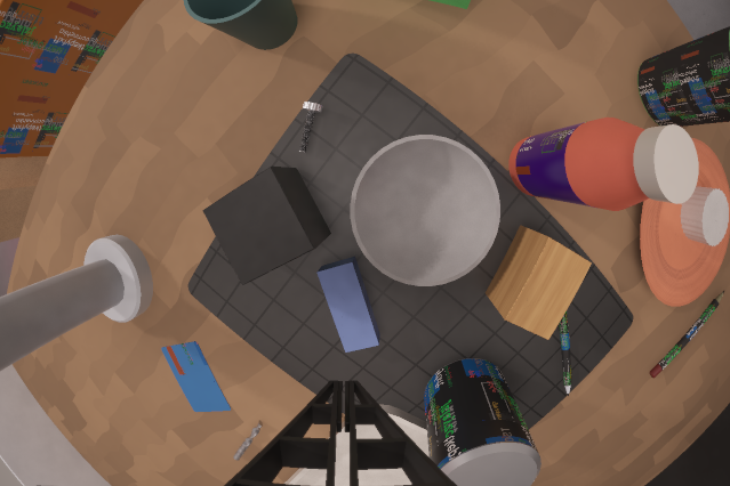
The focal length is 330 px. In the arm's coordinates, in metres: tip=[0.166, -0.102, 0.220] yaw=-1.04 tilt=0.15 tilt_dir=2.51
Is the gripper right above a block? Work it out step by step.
Block: at (350, 305)
Going straight down, the gripper lands at: (367, 286)
Offset right in the picture ≈ -0.011 m
Offset up in the picture ≈ -0.010 m
Picture right, in the arm's axes = (cos(yaw), sin(yaw)) = (cos(-1.04), sin(-1.04)) = (0.506, -0.862)
Picture up, in the arm's axes = (-sin(yaw), cos(yaw)) = (0.862, 0.506)
Move = offset right × picture right + offset up × picture up = -0.011 × (0.506, -0.862) + (-0.010) × (0.862, 0.506) = (-0.014, 0.004) m
Goal = tip + move = (0.166, -0.102) + (-0.014, 0.004) = (0.152, -0.098) m
Distance to move = √((-0.014)² + 0.004²) = 0.015 m
Lined up (within 0.02 m)? 0.015 < 0.02, so yes
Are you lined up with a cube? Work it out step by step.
Cube: at (266, 223)
Going straight down, the gripper lands at: (367, 286)
Offset right in the picture ≈ -0.059 m
Offset up in the picture ≈ 0.056 m
Picture right, in the arm's axes = (cos(yaw), sin(yaw)) = (cos(-1.04), sin(-1.04)) = (0.506, -0.862)
Picture up, in the arm's axes = (-sin(yaw), cos(yaw)) = (0.862, 0.506)
Move = offset right × picture right + offset up × picture up = -0.059 × (0.506, -0.862) + 0.056 × (0.862, 0.506) = (0.018, 0.079) m
Goal = tip + move = (0.166, -0.102) + (0.018, 0.079) = (0.184, -0.023) m
Distance to move = √(0.018² + 0.079²) = 0.081 m
Lined up (within 0.02 m)? 0.081 ≥ 0.02, so no
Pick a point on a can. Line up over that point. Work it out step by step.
Can: at (479, 432)
Going straight down, the gripper lands at: (367, 286)
Offset right in the picture ≈ 0.079 m
Offset up in the picture ≈ -0.061 m
Picture right, in the arm's axes = (cos(yaw), sin(yaw)) = (cos(-1.04), sin(-1.04)) = (0.506, -0.862)
Picture up, in the arm's axes = (-sin(yaw), cos(yaw)) = (0.862, 0.506)
Move = offset right × picture right + offset up × picture up = 0.079 × (0.506, -0.862) + (-0.061) × (0.862, 0.506) = (-0.013, -0.099) m
Goal = tip + move = (0.166, -0.102) + (-0.013, -0.099) = (0.153, -0.201) m
Distance to move = √((-0.013)² + (-0.099)²) = 0.100 m
Lined up to begin with (within 0.02 m)? 0.100 ≥ 0.02, so no
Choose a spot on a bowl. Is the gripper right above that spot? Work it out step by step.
Bowl: at (425, 210)
Going straight down, the gripper lands at: (367, 286)
Offset right in the picture ≈ 0.041 m
Offset up in the picture ≈ 0.060 m
Picture right, in the arm's axes = (cos(yaw), sin(yaw)) = (cos(-1.04), sin(-1.04)) = (0.506, -0.862)
Picture up, in the arm's axes = (-sin(yaw), cos(yaw)) = (0.862, 0.506)
Move = offset right × picture right + offset up × picture up = 0.041 × (0.506, -0.862) + 0.060 × (0.862, 0.506) = (0.072, -0.005) m
Goal = tip + move = (0.166, -0.102) + (0.072, -0.005) = (0.238, -0.107) m
Distance to move = √(0.072² + (-0.005)²) = 0.072 m
Lined up (within 0.02 m)? 0.072 ≥ 0.02, so no
